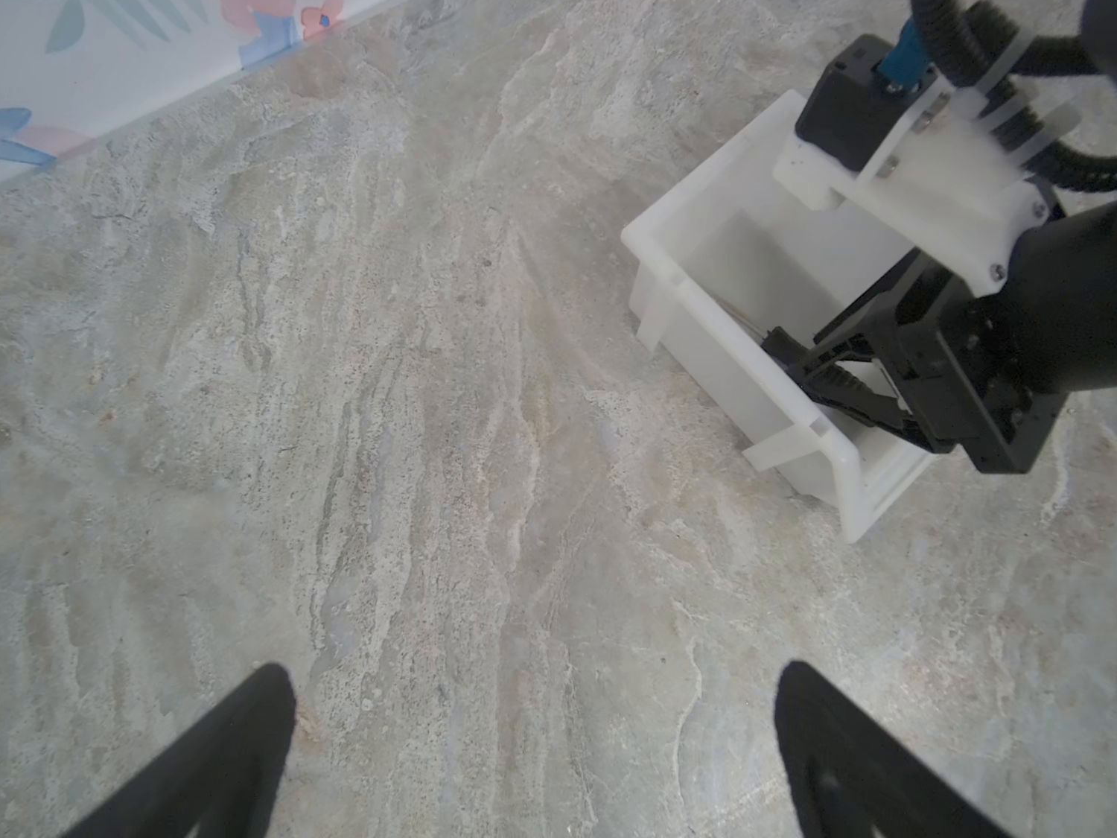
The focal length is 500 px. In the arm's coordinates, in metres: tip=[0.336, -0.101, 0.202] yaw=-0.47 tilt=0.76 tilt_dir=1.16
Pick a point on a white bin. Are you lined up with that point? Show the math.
White bin: at (727, 240)
Spot straight below the gripper: (560, 595)
Offset right in the picture ≈ 0.108 m
Offset up in the picture ≈ 0.195 m
Picture right, in the arm's axes = (cos(yaw), sin(yaw)) = (cos(-0.47), sin(-0.47)) = (0.892, -0.453)
Picture up, in the arm's axes = (-sin(yaw), cos(yaw)) = (0.453, 0.892)
Move = offset right × picture right + offset up × picture up = 0.108 × (0.892, -0.453) + 0.195 × (0.453, 0.892) = (0.185, 0.125) m
Goal = tip + move = (0.336, -0.101) + (0.185, 0.125) = (0.521, 0.024) m
Distance to move = √(0.185² + 0.125²) = 0.223 m
Lined up (within 0.02 m)? 0.223 ≥ 0.02, so no
